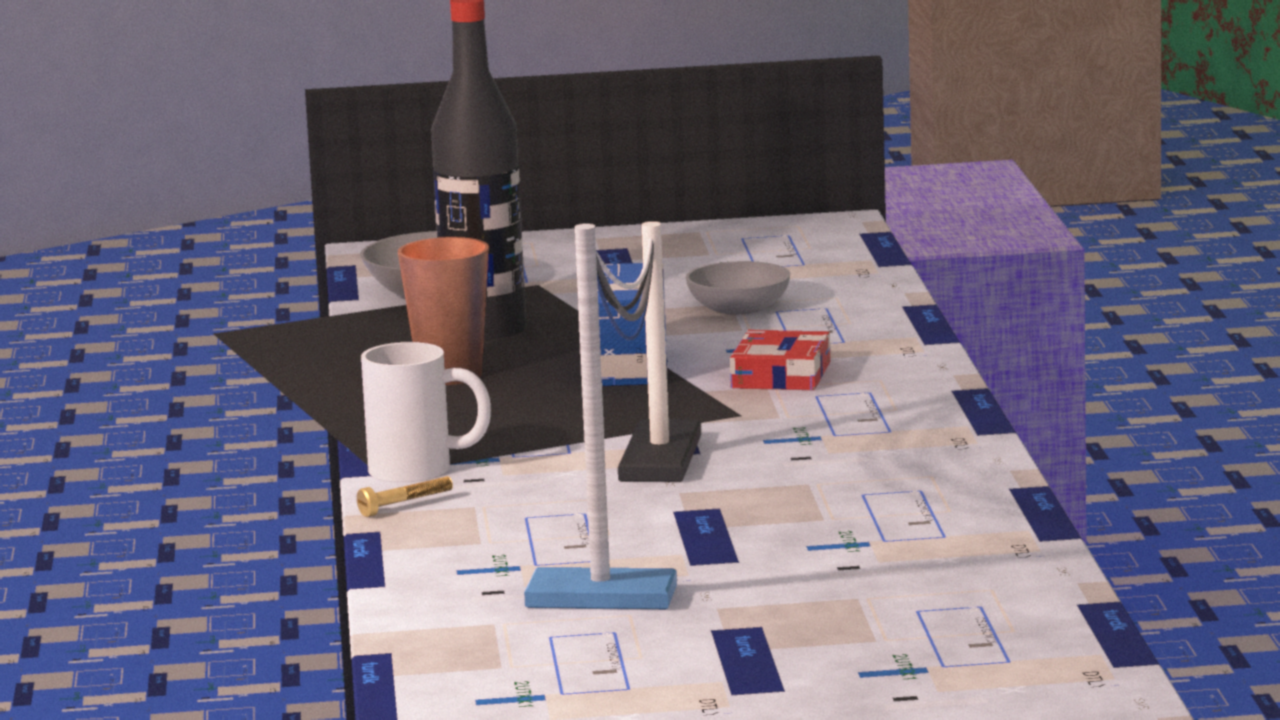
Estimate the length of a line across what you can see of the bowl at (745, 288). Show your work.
Physical size ≈ 8.7 cm
Endpoints: (689, 288), (786, 288)
Size in the image = 786 - 689 = 97 px
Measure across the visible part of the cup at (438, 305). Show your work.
Physical size ≈ 6.7 cm
Endpoints: (406, 304), (484, 308)
Size in the image = √((484 - 406)² + (308 - 304)²) = 78 px
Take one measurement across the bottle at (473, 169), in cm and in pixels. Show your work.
Physical size ≈ 7.5 cm
Endpoints: (433, 171), (518, 167)
Size in the image = √((518 - 433)² + (171 - 167)²) = 85 px
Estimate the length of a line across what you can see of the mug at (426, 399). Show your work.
Physical size ≈ 11.0 cm
Endpoints: (423, 343), (431, 477)
Size in the image = √((431 - 423)² + (477 - 343)²) = 134 px
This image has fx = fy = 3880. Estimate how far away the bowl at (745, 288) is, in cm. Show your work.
Depth = focal length × physical size / size in the image = 3880 × 8.7 / 97 = 348.0 cm
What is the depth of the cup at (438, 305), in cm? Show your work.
Depth = focal length × physical size / size in the image = 3880 × 6.7 / 78 = 333.3 cm
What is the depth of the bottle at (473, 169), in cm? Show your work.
Depth = focal length × physical size / size in the image = 3880 × 7.5 / 85 = 342.4 cm
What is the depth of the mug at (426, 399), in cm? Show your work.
Depth = focal length × physical size / size in the image = 3880 × 11.0 / 134 = 318.5 cm
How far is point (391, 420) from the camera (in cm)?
307.0
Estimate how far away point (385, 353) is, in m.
3.113
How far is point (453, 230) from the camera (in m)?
3.435
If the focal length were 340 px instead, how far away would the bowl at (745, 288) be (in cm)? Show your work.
Depth = focal length × physical size / size in the image = 340 × 8.7 / 97 = 30.5 cm
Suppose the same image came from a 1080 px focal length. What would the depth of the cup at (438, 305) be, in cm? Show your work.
Depth = focal length × physical size / size in the image = 1080 × 6.7 / 78 = 92.8 cm
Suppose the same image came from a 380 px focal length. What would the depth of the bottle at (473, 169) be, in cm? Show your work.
Depth = focal length × physical size / size in the image = 380 × 7.5 / 85 = 33.5 cm
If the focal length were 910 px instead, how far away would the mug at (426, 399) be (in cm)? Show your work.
Depth = focal length × physical size / size in the image = 910 × 11.0 / 134 = 74.7 cm
